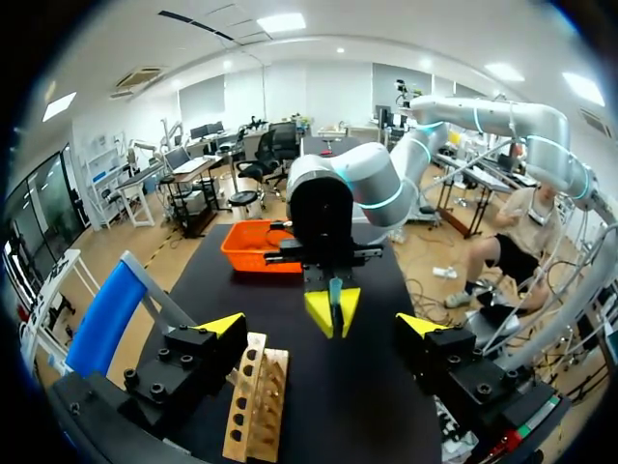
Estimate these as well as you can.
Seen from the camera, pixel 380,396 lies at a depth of 298 mm.
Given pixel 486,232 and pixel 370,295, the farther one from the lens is pixel 486,232.
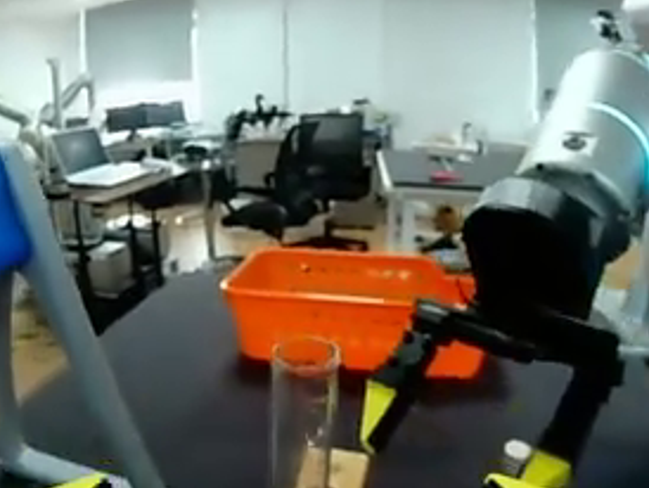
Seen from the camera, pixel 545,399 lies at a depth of 473 mm.
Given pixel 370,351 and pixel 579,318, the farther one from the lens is pixel 370,351.
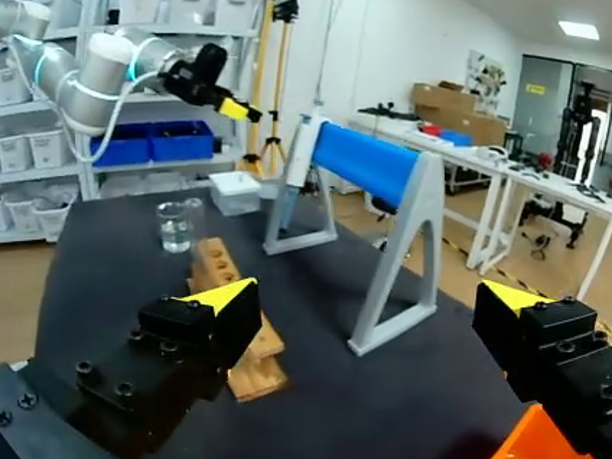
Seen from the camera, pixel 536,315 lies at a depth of 70 mm.
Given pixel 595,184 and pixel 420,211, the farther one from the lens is pixel 595,184.
